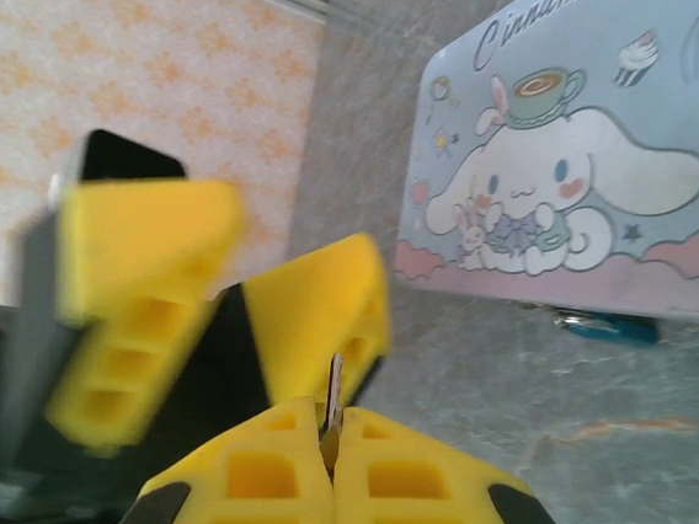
Can you tell if the spot at pixel column 17, row 121 is more than 31 cm away from the camera? Yes or no?
yes
So how far away from us is the spot at pixel column 68, row 361 in this picture?
Its depth is about 9 cm.
depth from camera for the spot at pixel column 639, row 352
It's 21 cm away.
What is the distance between the camera and the spot at pixel column 651, row 341?
Depth: 20 cm.
Find which of the spot at pixel column 543, row 127 and the spot at pixel column 336, row 284 lies farther from the camera.
The more distant is the spot at pixel column 543, row 127.
Depth estimate for the spot at pixel column 563, row 413, please.
I'd say 24 cm.
How far off is the spot at pixel column 543, row 127 from the spot at pixel column 563, row 413?
Close to 14 cm.
